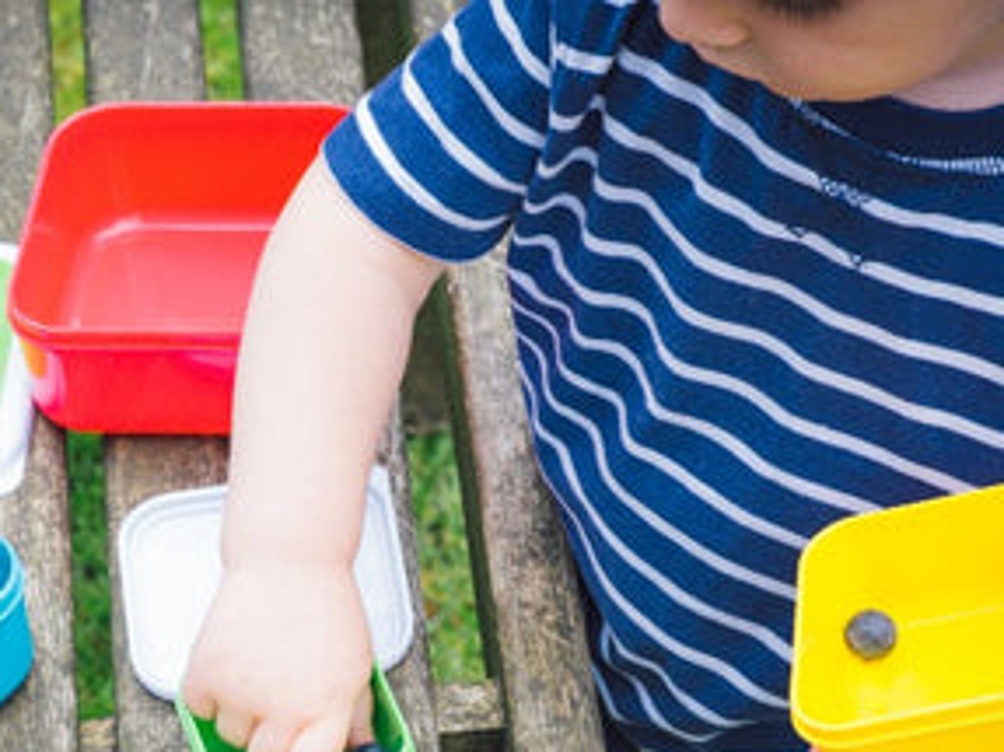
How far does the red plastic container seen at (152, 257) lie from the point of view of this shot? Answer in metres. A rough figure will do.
1.02m

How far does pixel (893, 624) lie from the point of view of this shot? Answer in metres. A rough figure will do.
0.81m

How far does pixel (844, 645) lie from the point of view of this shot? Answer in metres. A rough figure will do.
0.82m

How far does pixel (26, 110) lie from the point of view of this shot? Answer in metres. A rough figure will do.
1.05m

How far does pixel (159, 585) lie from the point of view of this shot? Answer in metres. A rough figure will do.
0.91m

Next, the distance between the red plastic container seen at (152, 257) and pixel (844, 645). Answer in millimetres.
325mm

